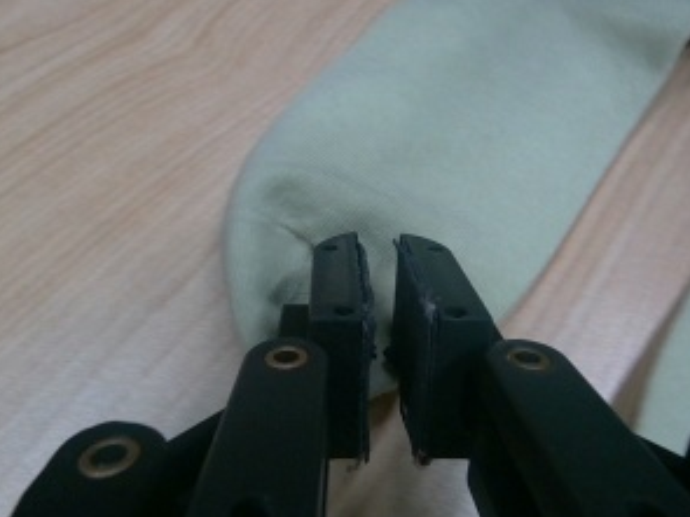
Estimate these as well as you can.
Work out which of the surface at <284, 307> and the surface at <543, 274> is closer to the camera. the surface at <284, 307>
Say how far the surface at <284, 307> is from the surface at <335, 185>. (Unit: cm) 3.2 cm
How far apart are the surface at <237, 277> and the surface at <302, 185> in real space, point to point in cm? 2.4 cm
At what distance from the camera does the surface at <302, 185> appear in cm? 10.9 cm
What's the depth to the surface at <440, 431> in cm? 7.6 cm
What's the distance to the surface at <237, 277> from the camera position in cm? 10.1 cm
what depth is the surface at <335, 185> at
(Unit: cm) 11.0 cm
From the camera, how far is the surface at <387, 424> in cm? 9.5 cm
